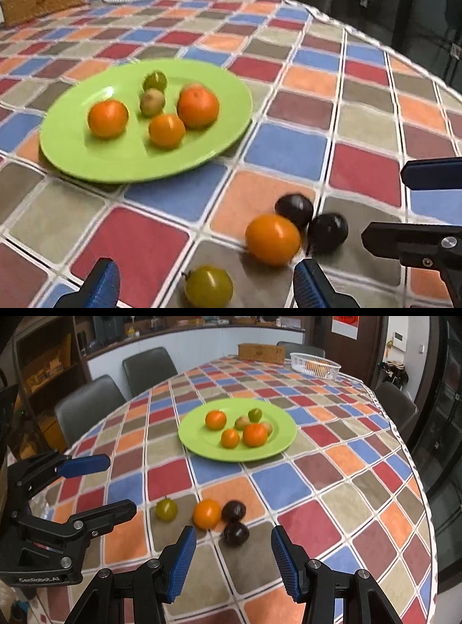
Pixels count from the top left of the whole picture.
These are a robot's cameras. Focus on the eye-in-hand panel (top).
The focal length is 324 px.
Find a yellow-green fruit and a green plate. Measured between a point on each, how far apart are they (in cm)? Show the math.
Yellow-green fruit: pixel (209, 287), depth ≈ 17.6 cm
Green plate: pixel (105, 160), depth ≈ 27.3 cm
Difference across the image ≈ 11.9 cm
Depth difference = 27.3 − 17.6 = 9.7 cm
Straight-line distance = √(difference across the image² + depth difference²) = √(11.9² + 9.7²) = 15.4 cm
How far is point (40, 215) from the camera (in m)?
0.24
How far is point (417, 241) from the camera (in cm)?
12.1
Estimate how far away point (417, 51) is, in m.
1.20
